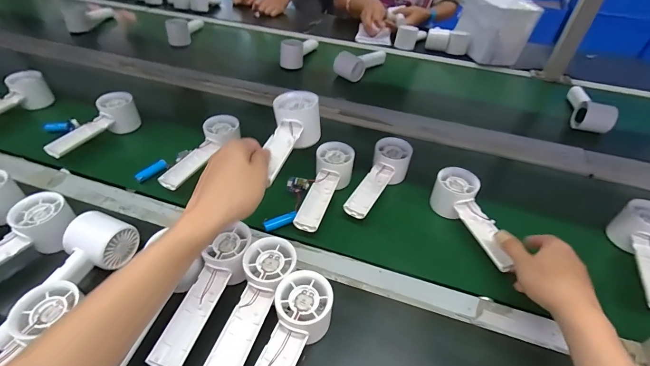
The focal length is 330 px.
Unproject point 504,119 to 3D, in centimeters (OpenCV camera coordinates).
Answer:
(53.2, -18.9, 98.6)

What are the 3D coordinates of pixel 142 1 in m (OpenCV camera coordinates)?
(-0.641, -0.638, 1.172)

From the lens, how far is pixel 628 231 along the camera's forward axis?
0.452 m

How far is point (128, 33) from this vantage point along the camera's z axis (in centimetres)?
145.1

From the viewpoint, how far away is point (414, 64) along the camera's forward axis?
905mm

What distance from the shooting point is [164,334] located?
1.069 ft

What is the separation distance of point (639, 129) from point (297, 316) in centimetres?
183.3

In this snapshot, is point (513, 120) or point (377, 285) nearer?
point (377, 285)

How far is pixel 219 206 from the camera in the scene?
0.292 metres

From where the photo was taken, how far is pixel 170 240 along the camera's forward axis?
265mm

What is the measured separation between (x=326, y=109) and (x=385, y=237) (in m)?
0.292

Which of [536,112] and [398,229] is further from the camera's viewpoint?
[536,112]

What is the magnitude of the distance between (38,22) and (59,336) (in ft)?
6.349

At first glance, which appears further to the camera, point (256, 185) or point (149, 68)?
point (149, 68)

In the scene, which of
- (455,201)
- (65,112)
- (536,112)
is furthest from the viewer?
(536,112)

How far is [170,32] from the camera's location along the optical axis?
35.78 inches

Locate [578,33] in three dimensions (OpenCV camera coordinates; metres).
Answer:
(0.603, -0.355, 0.794)

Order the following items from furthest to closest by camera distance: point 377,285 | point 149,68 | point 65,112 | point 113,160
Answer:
1. point 149,68
2. point 65,112
3. point 113,160
4. point 377,285

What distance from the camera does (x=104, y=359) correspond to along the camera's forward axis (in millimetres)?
239

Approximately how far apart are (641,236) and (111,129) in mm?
825

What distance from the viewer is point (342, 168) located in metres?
0.507

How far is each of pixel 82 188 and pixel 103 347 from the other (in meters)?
0.351

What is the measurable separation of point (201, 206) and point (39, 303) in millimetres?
199
